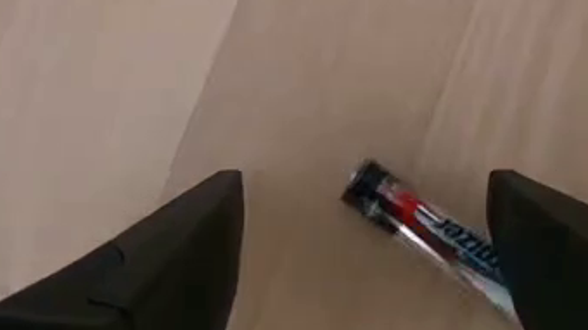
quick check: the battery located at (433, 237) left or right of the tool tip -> Right.
